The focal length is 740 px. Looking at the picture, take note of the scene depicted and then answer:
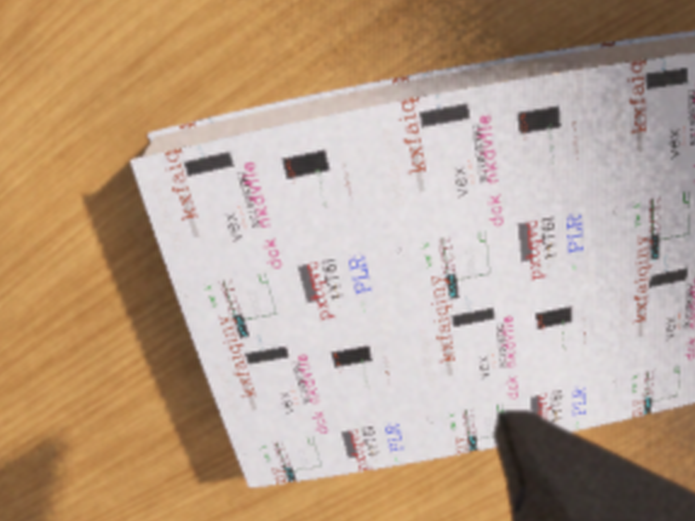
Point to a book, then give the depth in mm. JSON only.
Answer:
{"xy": [471, 248], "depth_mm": 229}

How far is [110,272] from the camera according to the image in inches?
10.18

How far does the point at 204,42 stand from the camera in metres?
0.22

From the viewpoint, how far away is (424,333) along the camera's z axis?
0.24 metres

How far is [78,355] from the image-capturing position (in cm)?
27.6
